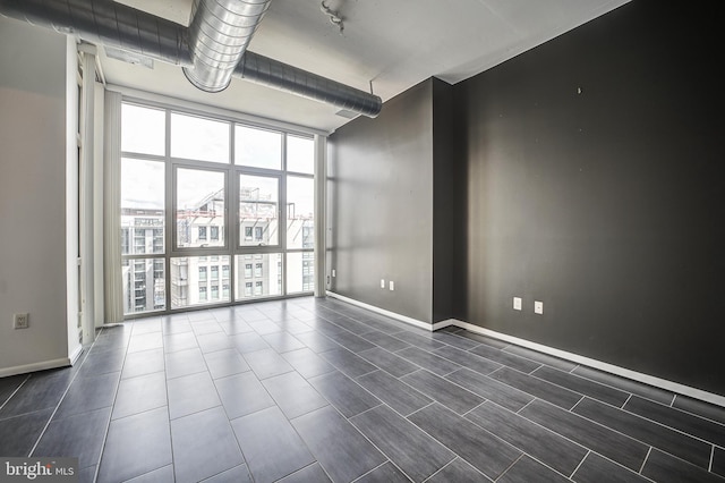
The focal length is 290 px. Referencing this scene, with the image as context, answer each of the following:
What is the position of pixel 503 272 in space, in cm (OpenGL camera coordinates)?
(153, -34, -319)

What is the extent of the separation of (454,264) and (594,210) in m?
1.55

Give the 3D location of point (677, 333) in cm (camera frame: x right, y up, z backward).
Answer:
(229, -67, -213)

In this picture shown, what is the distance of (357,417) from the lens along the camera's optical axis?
1854 millimetres

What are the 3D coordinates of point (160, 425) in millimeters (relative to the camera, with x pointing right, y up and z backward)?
(-1215, -1106, -1763)

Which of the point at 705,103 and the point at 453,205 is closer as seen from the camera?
the point at 705,103

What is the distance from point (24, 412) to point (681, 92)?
4936 mm

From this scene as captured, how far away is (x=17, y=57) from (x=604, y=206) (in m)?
4.91

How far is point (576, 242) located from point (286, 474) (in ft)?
9.25

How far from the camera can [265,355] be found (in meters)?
2.78

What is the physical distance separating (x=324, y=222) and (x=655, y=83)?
441cm

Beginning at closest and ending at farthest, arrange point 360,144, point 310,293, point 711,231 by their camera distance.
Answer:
point 711,231, point 360,144, point 310,293

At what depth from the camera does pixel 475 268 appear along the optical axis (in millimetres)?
3477

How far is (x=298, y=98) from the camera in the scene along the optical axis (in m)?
4.02

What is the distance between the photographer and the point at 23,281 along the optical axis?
2369mm

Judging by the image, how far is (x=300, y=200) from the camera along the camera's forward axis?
212 inches

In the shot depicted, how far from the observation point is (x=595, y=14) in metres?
2.43

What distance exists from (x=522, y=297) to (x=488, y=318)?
0.48 m

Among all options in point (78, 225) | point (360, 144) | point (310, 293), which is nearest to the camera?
point (78, 225)

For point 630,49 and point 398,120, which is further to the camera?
point 398,120

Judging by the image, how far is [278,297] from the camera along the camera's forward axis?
5.10 metres

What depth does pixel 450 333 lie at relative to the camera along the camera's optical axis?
342cm
